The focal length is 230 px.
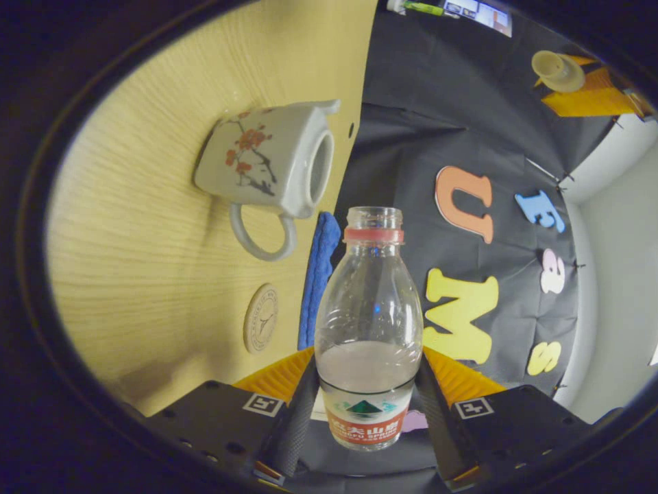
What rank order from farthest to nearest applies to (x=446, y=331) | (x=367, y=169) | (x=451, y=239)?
(x=367, y=169) → (x=451, y=239) → (x=446, y=331)

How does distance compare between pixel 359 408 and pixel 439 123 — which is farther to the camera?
pixel 439 123

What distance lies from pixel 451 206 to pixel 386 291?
823 millimetres

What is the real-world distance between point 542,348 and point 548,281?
0.39 m

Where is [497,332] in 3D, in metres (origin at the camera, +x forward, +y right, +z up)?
(0.592, 0.618, -0.375)

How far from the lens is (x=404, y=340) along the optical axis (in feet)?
0.31

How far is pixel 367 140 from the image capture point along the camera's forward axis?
2.787ft

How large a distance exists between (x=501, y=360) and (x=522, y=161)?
1.29 m

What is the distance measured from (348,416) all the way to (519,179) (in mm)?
1397

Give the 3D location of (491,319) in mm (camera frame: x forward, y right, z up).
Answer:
(609, 589, -311)

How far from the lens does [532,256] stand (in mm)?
694

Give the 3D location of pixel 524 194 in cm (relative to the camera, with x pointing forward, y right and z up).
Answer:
(80.5, 102.5, 34.3)

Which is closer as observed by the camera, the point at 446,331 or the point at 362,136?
the point at 446,331

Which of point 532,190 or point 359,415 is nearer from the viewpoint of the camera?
point 359,415

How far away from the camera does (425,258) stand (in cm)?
69.0

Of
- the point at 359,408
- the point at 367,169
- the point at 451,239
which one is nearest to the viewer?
the point at 359,408

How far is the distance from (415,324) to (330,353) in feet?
0.16

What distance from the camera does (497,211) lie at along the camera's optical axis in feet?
2.50

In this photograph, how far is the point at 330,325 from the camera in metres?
0.11

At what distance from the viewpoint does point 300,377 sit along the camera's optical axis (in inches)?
3.86

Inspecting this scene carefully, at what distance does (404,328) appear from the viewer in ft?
0.32

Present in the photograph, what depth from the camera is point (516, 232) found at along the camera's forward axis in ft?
2.40

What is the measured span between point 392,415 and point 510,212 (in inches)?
43.21
